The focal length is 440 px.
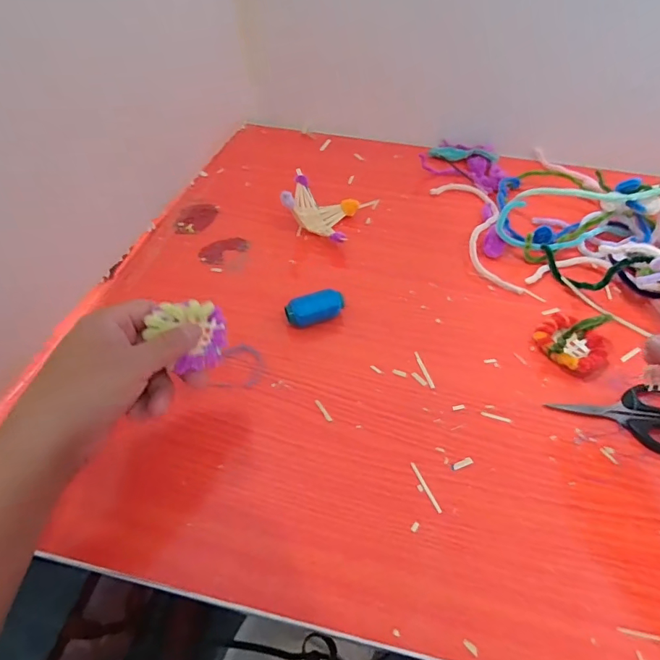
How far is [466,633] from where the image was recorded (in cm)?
27.3

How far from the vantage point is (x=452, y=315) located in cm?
43.0

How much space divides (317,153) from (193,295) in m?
0.295

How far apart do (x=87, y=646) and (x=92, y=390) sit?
2.244 feet

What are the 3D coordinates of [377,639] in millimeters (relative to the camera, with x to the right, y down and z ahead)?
(30, 193, 272)

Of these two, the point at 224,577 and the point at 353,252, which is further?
the point at 353,252

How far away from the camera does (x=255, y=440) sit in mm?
349

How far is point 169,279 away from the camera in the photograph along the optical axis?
17.76 inches

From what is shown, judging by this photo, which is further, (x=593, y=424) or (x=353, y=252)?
(x=353, y=252)

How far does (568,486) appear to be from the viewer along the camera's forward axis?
0.330m

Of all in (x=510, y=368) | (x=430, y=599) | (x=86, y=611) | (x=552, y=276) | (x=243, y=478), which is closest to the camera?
(x=430, y=599)

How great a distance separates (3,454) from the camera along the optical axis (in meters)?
0.225

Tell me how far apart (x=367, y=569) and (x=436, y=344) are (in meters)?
0.201

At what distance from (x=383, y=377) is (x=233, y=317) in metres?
0.157

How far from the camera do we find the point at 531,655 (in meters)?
0.266

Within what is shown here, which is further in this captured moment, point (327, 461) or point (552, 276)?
point (552, 276)

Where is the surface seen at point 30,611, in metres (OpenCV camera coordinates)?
(-0.593, 0.557, 0.863)

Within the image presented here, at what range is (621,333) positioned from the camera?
42.5 centimetres

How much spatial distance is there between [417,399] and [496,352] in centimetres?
9.3

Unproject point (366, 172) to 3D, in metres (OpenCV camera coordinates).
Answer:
(0.049, -0.212, 0.589)

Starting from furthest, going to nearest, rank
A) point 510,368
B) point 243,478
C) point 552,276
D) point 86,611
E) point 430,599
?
point 86,611 > point 552,276 > point 510,368 > point 243,478 > point 430,599

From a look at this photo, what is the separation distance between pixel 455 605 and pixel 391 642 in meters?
0.047

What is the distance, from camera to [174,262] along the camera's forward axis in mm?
472
